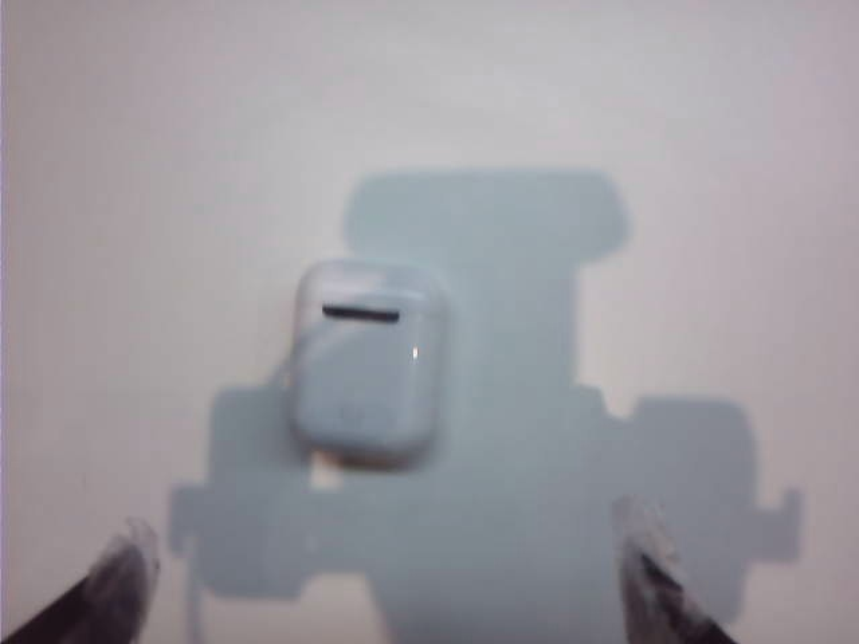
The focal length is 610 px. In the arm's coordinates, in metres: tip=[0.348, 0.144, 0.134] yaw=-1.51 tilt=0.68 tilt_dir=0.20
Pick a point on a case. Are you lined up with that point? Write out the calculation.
Case: pixel (367, 361)
Where the gripper would land, going straight down: (445, 476)
Gap right in the picture ≈ -0.021 m
Gap up in the picture ≈ 0.034 m
Picture right, in the arm's axes = (cos(yaw), sin(yaw)) = (cos(-1.51), sin(-1.51)) = (0.061, -0.998)
Picture up, in the arm's axes = (-sin(yaw), cos(yaw)) = (0.998, 0.061)
Move = gap right × picture right + gap up × picture up = -0.021 × (0.061, -0.998) + 0.034 × (0.998, 0.061) = (0.033, 0.023) m
Goal = tip + move = (0.348, 0.144) + (0.033, 0.023) = (0.381, 0.167) m
Distance to move = √(0.033² + 0.023²) = 0.040 m
Lined up (within 0.02 m)? 0.040 ≥ 0.02, so no
